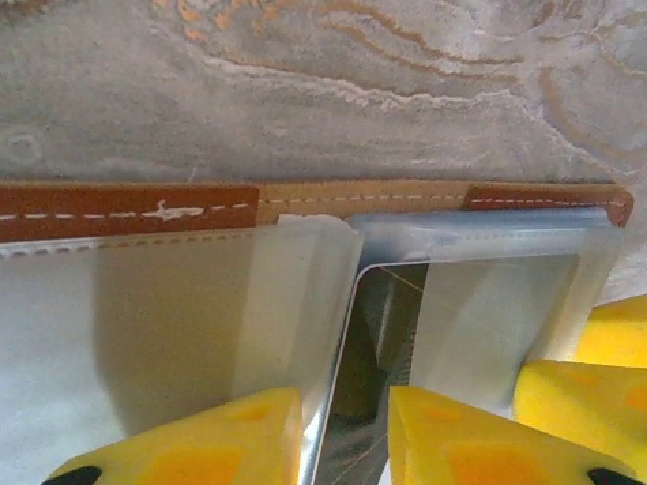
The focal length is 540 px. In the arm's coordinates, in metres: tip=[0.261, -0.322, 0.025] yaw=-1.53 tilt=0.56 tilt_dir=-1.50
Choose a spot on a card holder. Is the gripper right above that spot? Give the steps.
Card holder: at (72, 218)
Where the gripper would land: (340, 411)
Error right in the picture ≈ -0.033 m
Error up in the picture ≈ 0.043 m
Picture right, in the arm's axes = (cos(yaw), sin(yaw)) = (cos(-1.53), sin(-1.53)) = (0.041, -0.999)
Picture up, in the arm's axes = (-sin(yaw), cos(yaw)) = (0.999, 0.041)
Move = error right * picture right + error up * picture up = -0.033 * (0.041, -0.999) + 0.043 * (0.999, 0.041) = (0.042, 0.035) m
New position = tip + move = (0.261, -0.322) + (0.042, 0.035) = (0.303, -0.287) m
Distance to move = sqrt(0.042^2 + 0.035^2) = 0.055 m
Lined up (within 0.02 m)? 0.055 >= 0.02, so no
